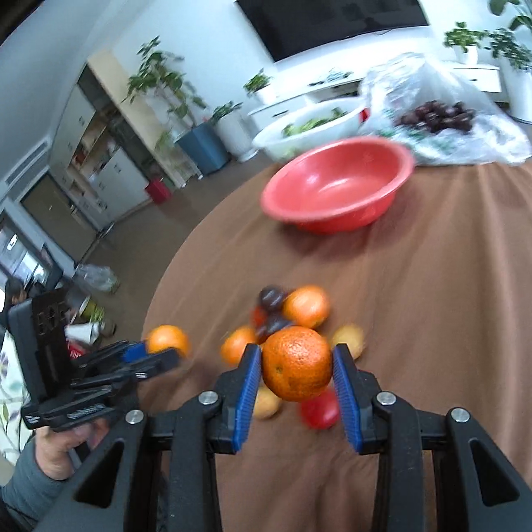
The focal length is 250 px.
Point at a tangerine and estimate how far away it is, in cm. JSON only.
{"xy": [295, 355], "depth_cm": 11.6}
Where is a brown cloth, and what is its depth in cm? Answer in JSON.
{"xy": [479, 291], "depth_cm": 17.7}
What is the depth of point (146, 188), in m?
2.612
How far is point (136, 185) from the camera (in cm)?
289.8
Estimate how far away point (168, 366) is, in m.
0.181
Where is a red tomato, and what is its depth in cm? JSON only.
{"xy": [321, 411], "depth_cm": 16.1}
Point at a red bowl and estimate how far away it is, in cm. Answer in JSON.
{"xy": [341, 185], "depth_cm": 35.2}
